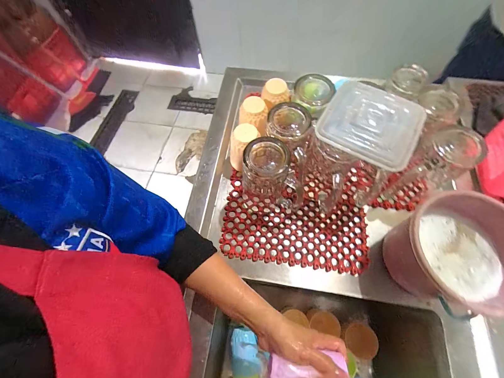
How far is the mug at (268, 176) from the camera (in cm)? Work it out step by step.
Edges: (274, 137), (274, 203)
True size ≈ 12.5 cm
Size in the image = 203 − 137 = 66 px
Focal length ≈ 220 px
Depth = focal length × true size ÷ size in the image = 220 × 12.5 ÷ 66 = 41.7 cm
